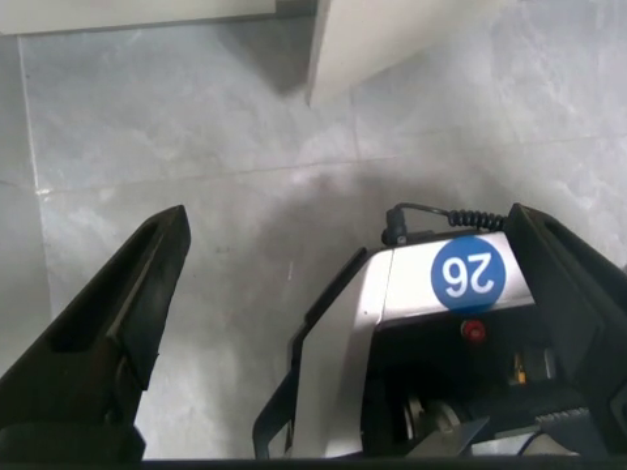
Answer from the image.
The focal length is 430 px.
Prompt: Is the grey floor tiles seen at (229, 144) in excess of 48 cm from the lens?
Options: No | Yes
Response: Yes

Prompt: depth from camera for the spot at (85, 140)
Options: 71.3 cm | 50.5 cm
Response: 71.3 cm

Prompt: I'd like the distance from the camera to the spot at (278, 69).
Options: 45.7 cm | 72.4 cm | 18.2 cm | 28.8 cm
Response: 72.4 cm

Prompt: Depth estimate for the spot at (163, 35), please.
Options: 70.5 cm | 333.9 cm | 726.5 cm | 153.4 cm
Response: 70.5 cm

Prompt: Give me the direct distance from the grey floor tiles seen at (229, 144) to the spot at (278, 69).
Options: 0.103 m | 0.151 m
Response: 0.151 m

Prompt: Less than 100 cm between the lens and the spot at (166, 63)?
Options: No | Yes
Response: Yes

